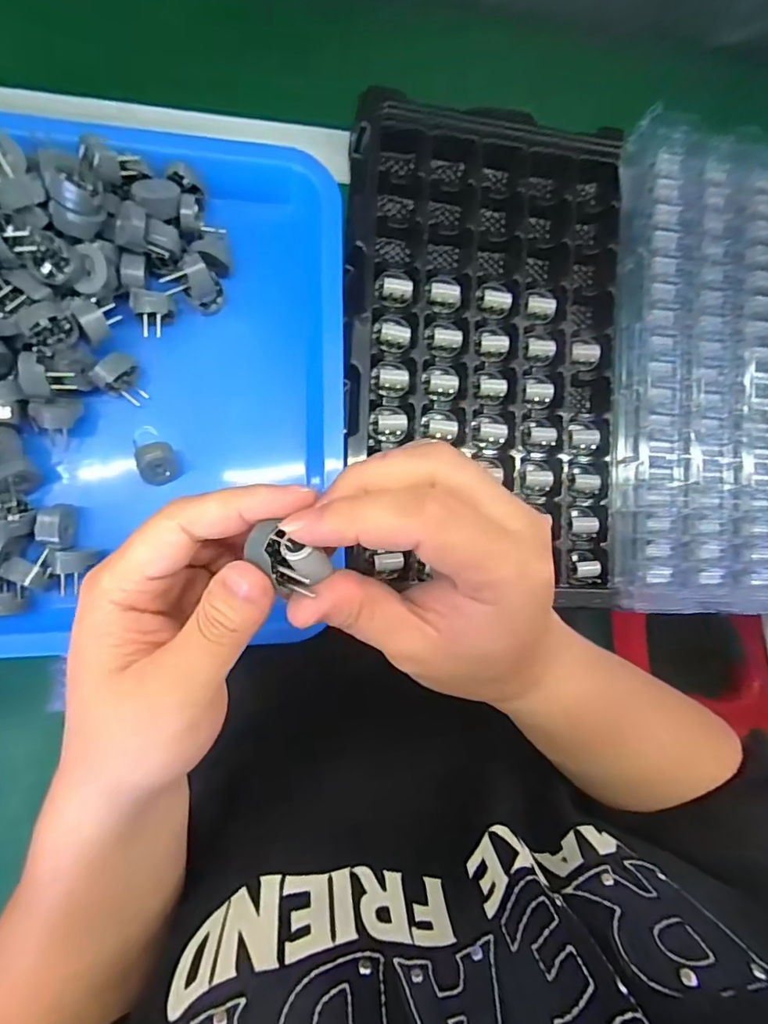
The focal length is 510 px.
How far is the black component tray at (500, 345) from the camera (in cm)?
38.1
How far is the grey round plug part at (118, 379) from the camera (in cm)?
33.6
